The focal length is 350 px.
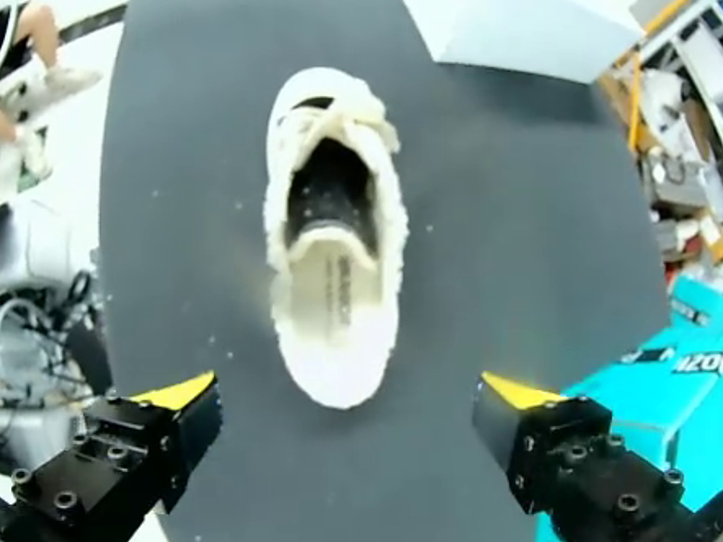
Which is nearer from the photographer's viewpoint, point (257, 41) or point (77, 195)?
point (257, 41)

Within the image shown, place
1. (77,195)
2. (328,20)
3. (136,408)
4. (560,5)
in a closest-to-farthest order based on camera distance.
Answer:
(136,408) → (560,5) → (328,20) → (77,195)

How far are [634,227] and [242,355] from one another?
1.615 feet

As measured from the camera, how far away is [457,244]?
301 mm

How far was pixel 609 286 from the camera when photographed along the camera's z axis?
1.097 ft

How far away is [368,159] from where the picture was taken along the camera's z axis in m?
0.210

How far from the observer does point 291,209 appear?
0.207 m

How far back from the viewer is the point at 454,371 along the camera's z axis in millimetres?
281

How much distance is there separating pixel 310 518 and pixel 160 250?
25.8cm

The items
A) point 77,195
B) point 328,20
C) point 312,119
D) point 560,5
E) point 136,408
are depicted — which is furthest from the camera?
point 77,195

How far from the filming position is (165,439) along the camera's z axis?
73 mm

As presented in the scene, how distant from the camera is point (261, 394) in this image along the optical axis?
0.248 metres

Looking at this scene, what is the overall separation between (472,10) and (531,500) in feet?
1.196

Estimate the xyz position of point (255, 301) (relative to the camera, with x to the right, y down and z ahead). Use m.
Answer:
(-0.082, 0.024, 0.259)

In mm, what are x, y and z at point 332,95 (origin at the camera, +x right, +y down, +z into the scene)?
(-21, -131, 235)

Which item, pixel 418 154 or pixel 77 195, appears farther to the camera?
pixel 77 195

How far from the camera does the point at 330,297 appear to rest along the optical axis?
0.254 m

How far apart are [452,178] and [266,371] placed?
0.236 metres

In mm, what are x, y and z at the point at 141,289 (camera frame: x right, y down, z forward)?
(-179, 16, 242)

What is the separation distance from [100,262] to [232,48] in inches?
9.87

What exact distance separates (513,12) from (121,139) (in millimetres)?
407

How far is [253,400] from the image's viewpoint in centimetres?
24.6

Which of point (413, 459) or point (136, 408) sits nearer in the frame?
point (136, 408)
